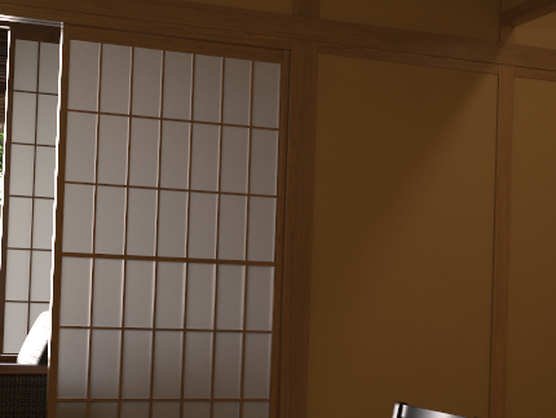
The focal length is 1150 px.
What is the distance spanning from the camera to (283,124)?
5038 millimetres

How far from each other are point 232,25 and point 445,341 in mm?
1716

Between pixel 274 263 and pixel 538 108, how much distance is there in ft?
5.03

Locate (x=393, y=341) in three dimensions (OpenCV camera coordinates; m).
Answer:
(0.52, 0.60, 5.14)

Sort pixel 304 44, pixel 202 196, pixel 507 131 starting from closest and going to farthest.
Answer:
pixel 304 44 → pixel 507 131 → pixel 202 196

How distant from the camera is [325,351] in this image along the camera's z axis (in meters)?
5.02

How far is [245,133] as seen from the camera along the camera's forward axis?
8.91m

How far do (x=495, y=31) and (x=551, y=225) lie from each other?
3.14 feet

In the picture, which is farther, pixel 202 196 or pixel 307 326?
pixel 202 196

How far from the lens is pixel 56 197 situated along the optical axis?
466 cm

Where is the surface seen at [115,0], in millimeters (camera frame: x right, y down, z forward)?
(-667, -854, 4773)

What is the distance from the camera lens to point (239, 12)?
497 centimetres

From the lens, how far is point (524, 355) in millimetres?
5383

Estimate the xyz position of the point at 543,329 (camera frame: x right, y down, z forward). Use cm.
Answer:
(127, 57, 543)

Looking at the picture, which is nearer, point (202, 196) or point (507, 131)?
point (507, 131)

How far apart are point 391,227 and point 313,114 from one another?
0.62 m

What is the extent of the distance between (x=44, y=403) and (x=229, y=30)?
1787 mm

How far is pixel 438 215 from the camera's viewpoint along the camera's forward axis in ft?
17.3

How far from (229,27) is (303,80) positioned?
0.40 meters

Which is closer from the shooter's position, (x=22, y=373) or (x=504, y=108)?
(x=22, y=373)

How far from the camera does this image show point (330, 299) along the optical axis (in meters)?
5.04

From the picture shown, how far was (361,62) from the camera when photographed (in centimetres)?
518

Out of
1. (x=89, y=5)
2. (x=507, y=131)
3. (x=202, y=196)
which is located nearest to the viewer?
(x=89, y=5)
